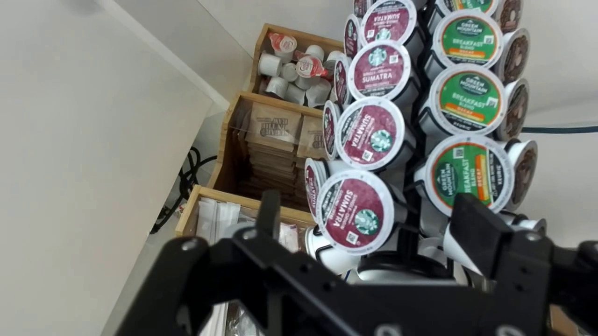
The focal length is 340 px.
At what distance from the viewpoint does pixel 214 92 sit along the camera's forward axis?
499 mm

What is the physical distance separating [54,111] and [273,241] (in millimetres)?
350

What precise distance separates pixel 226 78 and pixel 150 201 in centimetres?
21.3

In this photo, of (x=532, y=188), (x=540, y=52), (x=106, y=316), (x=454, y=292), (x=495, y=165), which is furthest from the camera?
(x=532, y=188)

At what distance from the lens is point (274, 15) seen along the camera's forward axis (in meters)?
0.48

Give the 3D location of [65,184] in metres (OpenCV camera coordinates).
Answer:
(-0.241, 0.016, 0.351)

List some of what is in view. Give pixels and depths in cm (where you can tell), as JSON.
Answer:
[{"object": "maroon Sumatra pod", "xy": [356, 213]}, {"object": "wooden organizer", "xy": [238, 100], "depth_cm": 42.3}, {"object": "black pod carousel", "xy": [409, 245], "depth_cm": 22.9}, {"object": "green Breakfast Blend pod", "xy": [470, 170], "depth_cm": 19.8}]

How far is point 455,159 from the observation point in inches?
7.85

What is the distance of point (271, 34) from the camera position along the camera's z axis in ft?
1.62

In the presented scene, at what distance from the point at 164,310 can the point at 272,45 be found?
0.46m

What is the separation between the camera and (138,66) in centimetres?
42.6

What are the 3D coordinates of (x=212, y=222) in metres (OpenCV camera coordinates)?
(-0.098, 0.059, 0.376)

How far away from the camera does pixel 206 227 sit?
378mm

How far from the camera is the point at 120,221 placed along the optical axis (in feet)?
1.27

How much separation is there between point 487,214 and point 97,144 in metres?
0.39

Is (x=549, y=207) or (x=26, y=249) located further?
(x=549, y=207)

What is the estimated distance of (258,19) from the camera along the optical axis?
493 millimetres

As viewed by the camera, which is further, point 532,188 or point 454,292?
point 532,188
